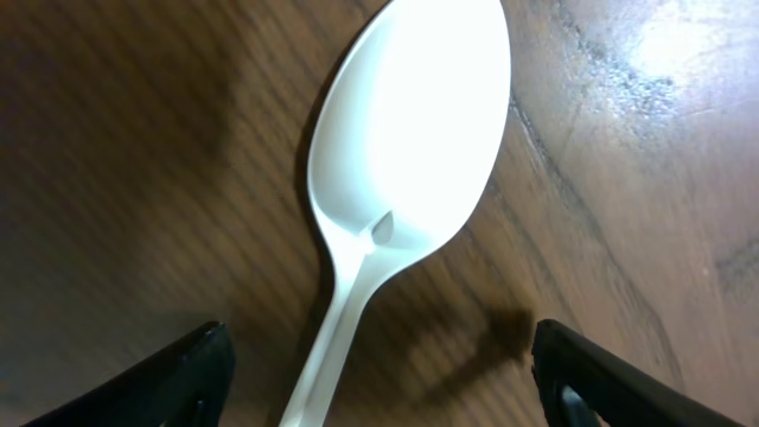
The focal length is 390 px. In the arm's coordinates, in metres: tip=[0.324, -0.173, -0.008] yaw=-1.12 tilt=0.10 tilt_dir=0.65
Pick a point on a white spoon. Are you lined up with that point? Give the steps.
White spoon: at (409, 131)
Spot straight below the gripper: (375, 338)
Offset right in the image ≈ 0.007 m
Offset up in the image ≈ 0.054 m
Image right, in the arm's axes = (cos(yaw), sin(yaw)) = (cos(-1.12), sin(-1.12)) = (0.436, -0.900)
Image up, in the arm's axes = (-sin(yaw), cos(yaw)) = (0.900, 0.436)
Move = offset right × image right + offset up × image up = 0.007 × (0.436, -0.900) + 0.054 × (0.900, 0.436) = (0.052, 0.017) m
Goal = tip + move = (0.324, -0.173) + (0.052, 0.017) = (0.376, -0.156) m
Length of the move = √(0.052² + 0.017²) = 0.055 m
Lined up (within 0.02 m)? 0.055 ≥ 0.02, so no
